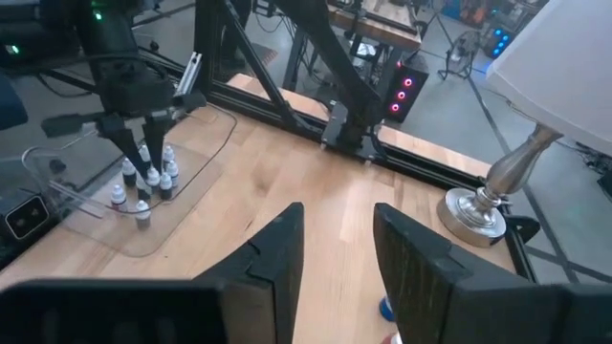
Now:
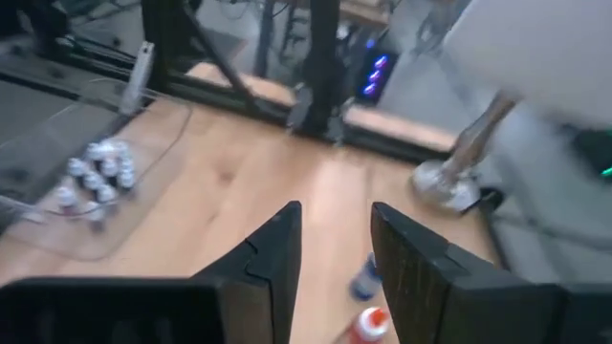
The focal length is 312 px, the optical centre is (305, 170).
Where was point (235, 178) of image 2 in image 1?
[271, 188]
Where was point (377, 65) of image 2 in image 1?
[404, 84]
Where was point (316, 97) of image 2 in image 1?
[350, 115]
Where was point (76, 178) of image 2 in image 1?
[127, 177]
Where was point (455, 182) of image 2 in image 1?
[486, 210]
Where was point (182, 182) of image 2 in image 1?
[221, 189]
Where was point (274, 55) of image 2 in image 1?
[304, 69]
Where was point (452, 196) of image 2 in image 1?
[483, 224]
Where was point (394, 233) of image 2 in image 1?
on the gripper
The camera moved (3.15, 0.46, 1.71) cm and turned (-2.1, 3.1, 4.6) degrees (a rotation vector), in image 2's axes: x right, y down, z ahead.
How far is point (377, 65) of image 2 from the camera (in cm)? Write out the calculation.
In image 1: (404, 84)
Lens distortion: small
Corrected for the turn = (404, 84) rotated by (2.1, -3.1, -4.6) degrees = (379, 66)
Disparity in x = 379 - 377 = 2 px, too small to triangulate
Depth ≈ 257.9 cm
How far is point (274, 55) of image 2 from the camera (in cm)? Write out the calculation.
In image 1: (304, 69)
Lens distortion: small
Corrected for the turn = (304, 69) rotated by (2.1, -3.1, -4.6) degrees = (278, 57)
Disparity in x = 278 - 274 = 4 px, too small to triangulate
Depth ≈ 258.0 cm
